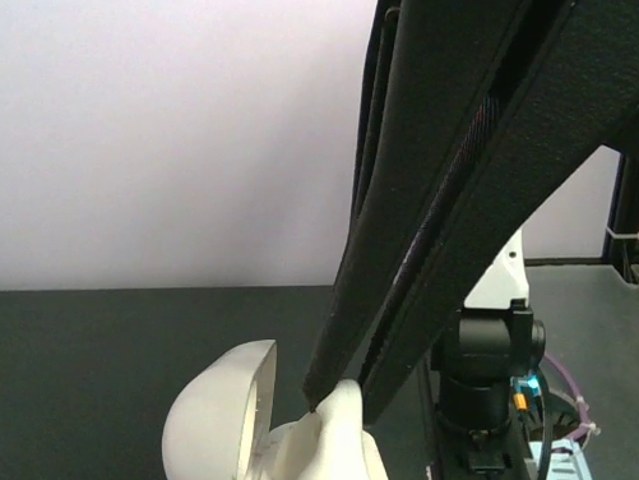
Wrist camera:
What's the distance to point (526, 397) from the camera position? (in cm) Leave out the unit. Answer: 55.1
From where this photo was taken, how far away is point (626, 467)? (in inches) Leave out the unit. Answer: 18.5
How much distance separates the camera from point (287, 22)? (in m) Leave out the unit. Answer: 0.673
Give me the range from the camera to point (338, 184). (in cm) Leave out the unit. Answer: 75.7
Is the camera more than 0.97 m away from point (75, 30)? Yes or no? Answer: No
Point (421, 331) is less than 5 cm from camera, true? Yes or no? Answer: No
